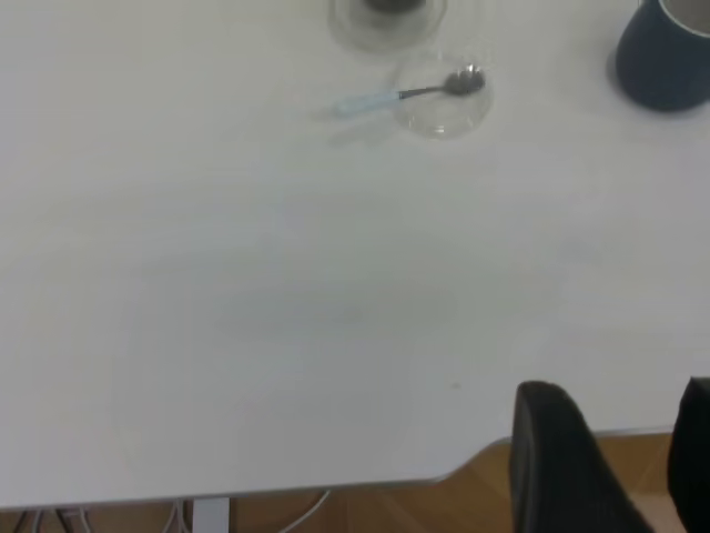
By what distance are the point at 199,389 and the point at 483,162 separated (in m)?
0.289

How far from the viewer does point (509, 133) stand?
0.577 meters

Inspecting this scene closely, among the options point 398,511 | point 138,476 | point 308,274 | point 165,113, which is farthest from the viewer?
point 398,511

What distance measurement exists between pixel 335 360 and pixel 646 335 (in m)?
0.230

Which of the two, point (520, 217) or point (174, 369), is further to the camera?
point (520, 217)

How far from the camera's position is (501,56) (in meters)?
0.612

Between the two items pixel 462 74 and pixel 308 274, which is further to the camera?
pixel 462 74

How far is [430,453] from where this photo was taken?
466mm

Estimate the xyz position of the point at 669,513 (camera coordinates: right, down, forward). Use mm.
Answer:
(633, 494, 1416)

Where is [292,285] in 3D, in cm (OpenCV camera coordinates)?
(-5.3, 0.9, 51.4)

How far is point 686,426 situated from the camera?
125mm

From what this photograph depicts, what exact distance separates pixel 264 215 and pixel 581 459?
461mm

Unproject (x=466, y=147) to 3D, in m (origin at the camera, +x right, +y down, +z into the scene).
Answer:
(0.087, -0.107, 0.570)

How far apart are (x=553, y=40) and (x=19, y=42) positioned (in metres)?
0.473

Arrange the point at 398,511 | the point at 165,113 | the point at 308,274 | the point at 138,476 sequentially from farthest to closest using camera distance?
the point at 398,511, the point at 165,113, the point at 308,274, the point at 138,476

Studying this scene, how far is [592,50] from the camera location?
2.026 feet

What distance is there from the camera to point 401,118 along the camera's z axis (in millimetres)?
581

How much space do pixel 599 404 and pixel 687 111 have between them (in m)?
0.281

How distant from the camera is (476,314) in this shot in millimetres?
508

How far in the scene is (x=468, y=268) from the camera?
0.524m

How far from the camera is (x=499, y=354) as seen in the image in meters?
0.496

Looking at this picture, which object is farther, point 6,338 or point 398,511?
point 398,511

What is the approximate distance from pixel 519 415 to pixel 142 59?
0.568 m
